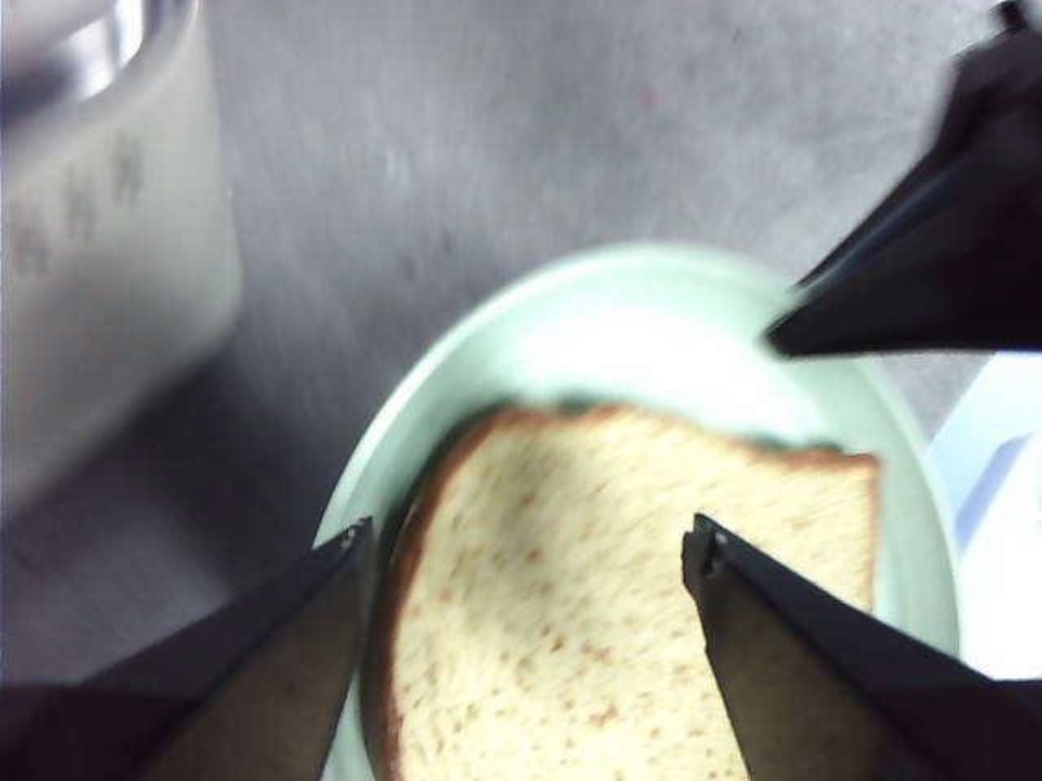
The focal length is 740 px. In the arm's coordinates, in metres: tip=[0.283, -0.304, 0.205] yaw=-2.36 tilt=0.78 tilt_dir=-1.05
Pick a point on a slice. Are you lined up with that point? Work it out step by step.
Slice: at (570, 653)
Spot straight below the gripper: (466, 592)
Offset right in the picture ≈ 0.030 m
Offset up in the picture ≈ -0.015 m
Picture right, in the arm's axes = (cos(yaw), sin(yaw)) = (cos(-2.36), sin(-2.36)) = (-0.710, -0.704)
Picture up, in the arm's axes = (-sin(yaw), cos(yaw)) = (0.704, -0.710)
Move = offset right × picture right + offset up × picture up = 0.030 × (-0.710, -0.704) + (-0.015) × (0.704, -0.710) = (-0.032, -0.010) m
New position = tip + move = (0.283, -0.304) + (-0.032, -0.010) = (0.251, -0.314) m
Distance to move = √((-0.032)² + (-0.010)²) = 0.034 m
Lined up (within 0.02 m)? 0.034 ≥ 0.02, so no
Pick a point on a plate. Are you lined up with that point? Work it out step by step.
Plate: at (650, 327)
Spot straight below the gripper: (466, 592)
Offset right in the picture ≈ 0.054 m
Offset up in the picture ≈ 0.080 m
Picture right, in the arm's axes = (cos(yaw), sin(yaw)) = (cos(-2.36), sin(-2.36)) = (-0.710, -0.704)
Picture up, in the arm's axes = (-sin(yaw), cos(yaw)) = (0.704, -0.710)
Move = offset right × picture right + offset up × picture up = 0.054 × (-0.710, -0.704) + 0.080 × (0.704, -0.710) = (0.018, -0.095) m
New position = tip + move = (0.283, -0.304) + (0.018, -0.095) = (0.301, -0.399) m
Distance to move = √(0.018² + (-0.095)²) = 0.097 m
Lined up (within 0.02 m)? 0.097 ≥ 0.02, so no
